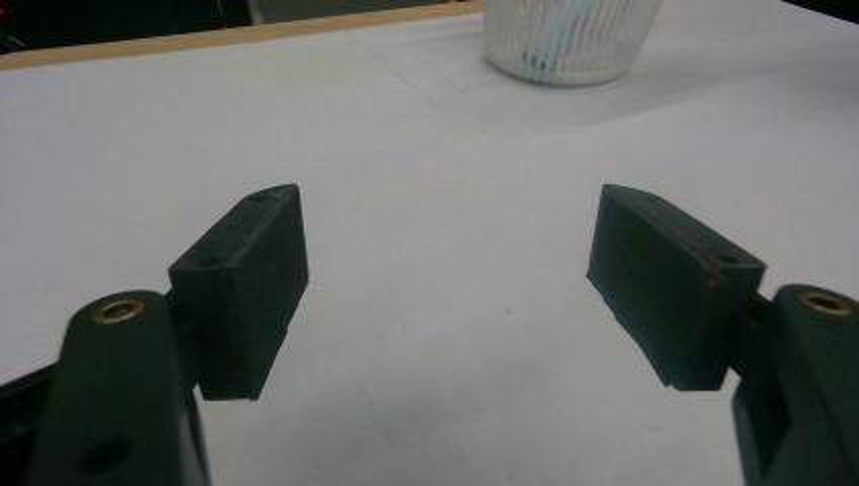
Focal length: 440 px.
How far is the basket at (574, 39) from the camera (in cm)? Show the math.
Real size ≈ 11.9 cm
Edges: (483, 43), (643, 43)
Size in pixels = 643 - 483 = 160 px
Depth = focal length × real size / size in pixels = 440 × 11.9 / 160 = 32.7 cm
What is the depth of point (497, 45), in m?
0.331
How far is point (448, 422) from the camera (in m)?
0.142
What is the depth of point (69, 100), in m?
0.275
